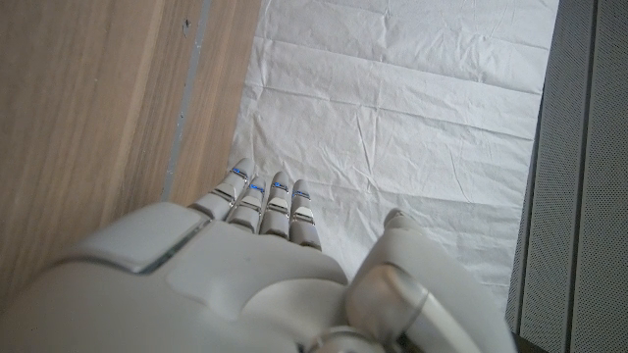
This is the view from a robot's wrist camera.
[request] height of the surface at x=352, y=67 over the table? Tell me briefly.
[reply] Its height is 25.4 cm.
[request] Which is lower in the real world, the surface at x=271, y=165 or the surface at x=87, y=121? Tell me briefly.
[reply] It's the surface at x=87, y=121.
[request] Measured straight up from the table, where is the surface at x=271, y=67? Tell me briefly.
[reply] It's 5.3 cm up.
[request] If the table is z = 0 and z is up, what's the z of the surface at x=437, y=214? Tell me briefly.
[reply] It's 56.1 cm up.
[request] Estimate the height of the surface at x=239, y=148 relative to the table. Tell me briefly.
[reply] It's 1.9 cm up.
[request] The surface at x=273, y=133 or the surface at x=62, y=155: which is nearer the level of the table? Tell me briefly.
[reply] The surface at x=62, y=155 is lower.
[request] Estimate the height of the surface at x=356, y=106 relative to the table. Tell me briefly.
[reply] Its height is 28.5 cm.
